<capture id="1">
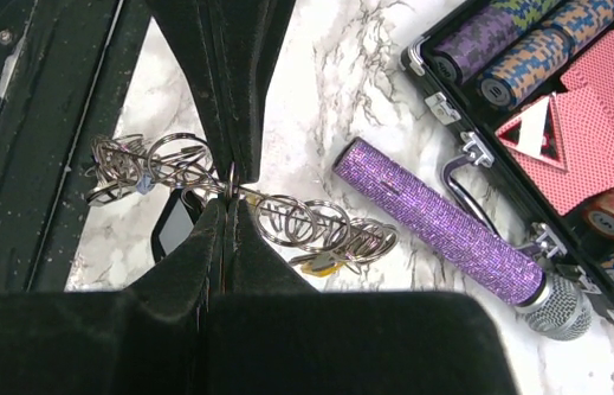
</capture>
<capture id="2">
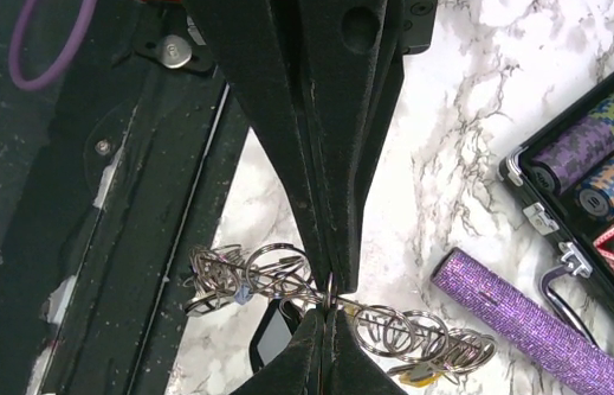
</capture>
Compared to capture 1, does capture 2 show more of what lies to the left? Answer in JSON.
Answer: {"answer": "yes"}
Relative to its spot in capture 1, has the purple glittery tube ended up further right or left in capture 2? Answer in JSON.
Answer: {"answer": "right"}
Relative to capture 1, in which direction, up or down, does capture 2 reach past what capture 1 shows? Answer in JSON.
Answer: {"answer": "up"}
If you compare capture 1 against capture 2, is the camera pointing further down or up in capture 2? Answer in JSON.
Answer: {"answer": "up"}
